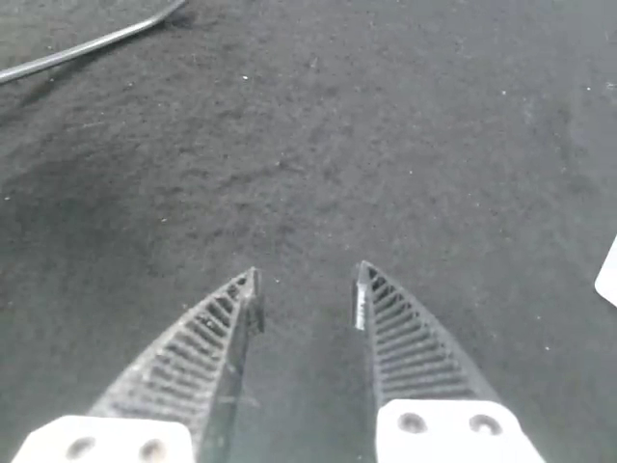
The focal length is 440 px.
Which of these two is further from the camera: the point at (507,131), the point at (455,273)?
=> The point at (507,131).
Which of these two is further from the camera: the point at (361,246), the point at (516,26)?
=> The point at (516,26).
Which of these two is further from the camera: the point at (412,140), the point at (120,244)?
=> The point at (412,140).
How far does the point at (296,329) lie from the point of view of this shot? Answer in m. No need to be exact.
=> 0.16 meters.
